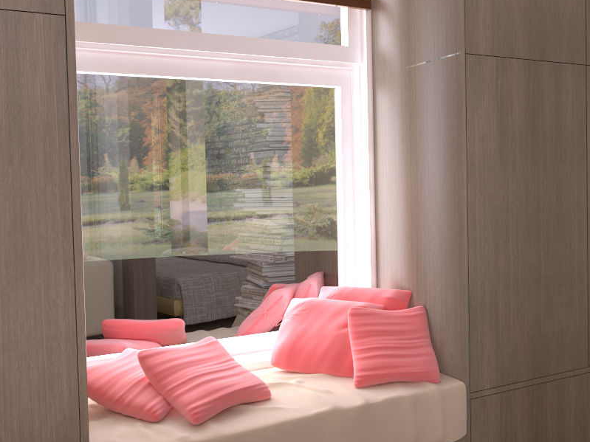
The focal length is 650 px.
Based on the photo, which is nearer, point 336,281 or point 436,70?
point 436,70

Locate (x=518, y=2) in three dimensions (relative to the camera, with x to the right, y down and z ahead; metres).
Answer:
(0.90, -0.88, 2.60)

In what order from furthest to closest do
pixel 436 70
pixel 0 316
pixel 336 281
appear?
pixel 336 281 > pixel 436 70 > pixel 0 316

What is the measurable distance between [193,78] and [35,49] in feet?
3.27

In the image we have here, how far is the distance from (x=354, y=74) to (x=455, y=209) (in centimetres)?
89

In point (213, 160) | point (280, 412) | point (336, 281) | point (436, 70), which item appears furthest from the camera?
point (336, 281)

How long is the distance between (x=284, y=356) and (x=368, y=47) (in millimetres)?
1437

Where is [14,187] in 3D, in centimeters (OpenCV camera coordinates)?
(-76, -9, 179)

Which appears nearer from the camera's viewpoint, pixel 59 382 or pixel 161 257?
pixel 59 382

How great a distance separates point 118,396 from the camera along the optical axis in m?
2.25

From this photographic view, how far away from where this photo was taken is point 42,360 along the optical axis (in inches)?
72.4

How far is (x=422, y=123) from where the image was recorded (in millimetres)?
2704

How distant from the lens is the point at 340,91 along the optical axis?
306 cm

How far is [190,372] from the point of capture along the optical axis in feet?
7.59

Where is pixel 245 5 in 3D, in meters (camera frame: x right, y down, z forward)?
(-0.21, -0.92, 2.78)

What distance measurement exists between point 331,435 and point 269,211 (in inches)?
41.6

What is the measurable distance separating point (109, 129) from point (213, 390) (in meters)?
1.10

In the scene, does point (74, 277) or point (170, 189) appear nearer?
point (74, 277)

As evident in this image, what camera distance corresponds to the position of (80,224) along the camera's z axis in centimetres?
187

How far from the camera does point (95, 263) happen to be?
8.52ft

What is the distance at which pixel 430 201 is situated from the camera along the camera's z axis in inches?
106

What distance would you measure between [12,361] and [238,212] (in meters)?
1.26

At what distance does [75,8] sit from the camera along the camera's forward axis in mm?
2465
